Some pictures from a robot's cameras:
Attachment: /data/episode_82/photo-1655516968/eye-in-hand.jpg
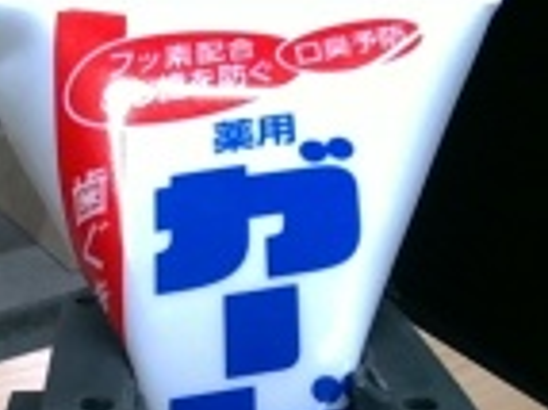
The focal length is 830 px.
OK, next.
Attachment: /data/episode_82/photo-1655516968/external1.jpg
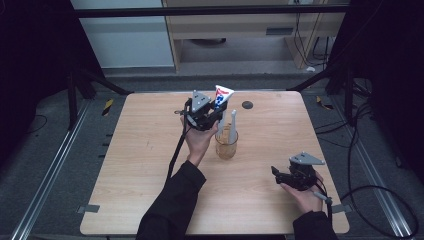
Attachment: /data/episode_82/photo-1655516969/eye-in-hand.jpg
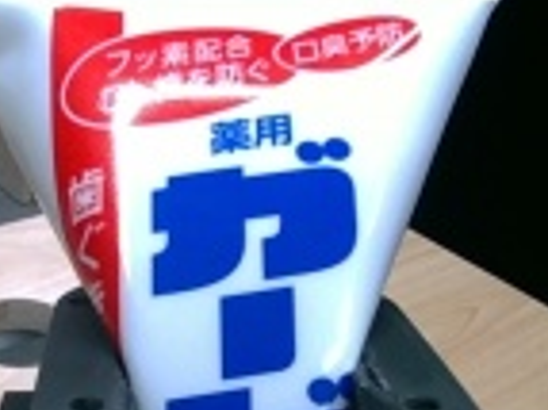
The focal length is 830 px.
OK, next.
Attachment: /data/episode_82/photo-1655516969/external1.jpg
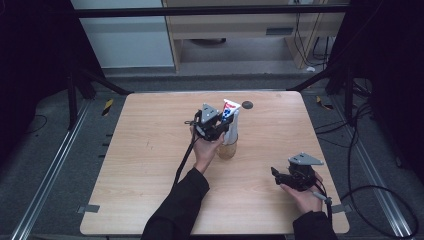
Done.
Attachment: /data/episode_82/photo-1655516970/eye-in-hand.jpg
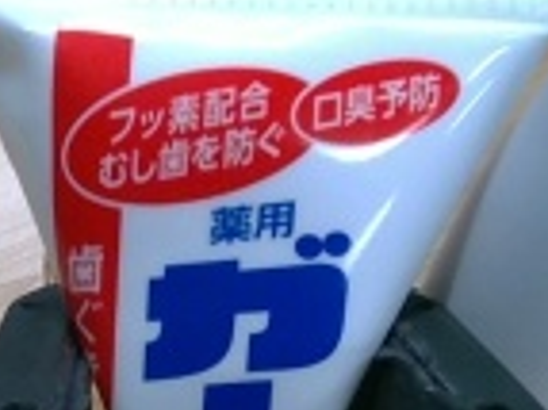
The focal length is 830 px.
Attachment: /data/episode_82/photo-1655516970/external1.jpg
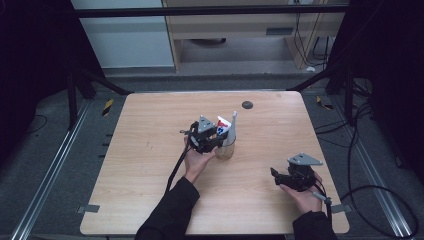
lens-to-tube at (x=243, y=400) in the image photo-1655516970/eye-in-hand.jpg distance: 3.3 in.
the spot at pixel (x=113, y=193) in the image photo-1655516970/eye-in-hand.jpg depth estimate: 3.0 in.
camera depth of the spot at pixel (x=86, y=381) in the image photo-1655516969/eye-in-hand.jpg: 3.1 in.
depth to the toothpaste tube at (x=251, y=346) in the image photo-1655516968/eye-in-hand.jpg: 3.3 in.
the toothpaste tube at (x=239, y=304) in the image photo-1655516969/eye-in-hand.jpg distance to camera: 3.2 in.
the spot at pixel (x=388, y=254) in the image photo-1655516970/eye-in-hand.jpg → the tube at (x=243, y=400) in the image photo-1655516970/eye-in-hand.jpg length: 0.8 in.
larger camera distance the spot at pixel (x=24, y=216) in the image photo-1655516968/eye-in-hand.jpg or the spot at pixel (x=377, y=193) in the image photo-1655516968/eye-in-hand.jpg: The spot at pixel (x=24, y=216) in the image photo-1655516968/eye-in-hand.jpg.
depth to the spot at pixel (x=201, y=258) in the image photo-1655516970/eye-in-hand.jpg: 3.1 in.
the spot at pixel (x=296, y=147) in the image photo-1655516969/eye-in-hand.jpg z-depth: 3.3 in.
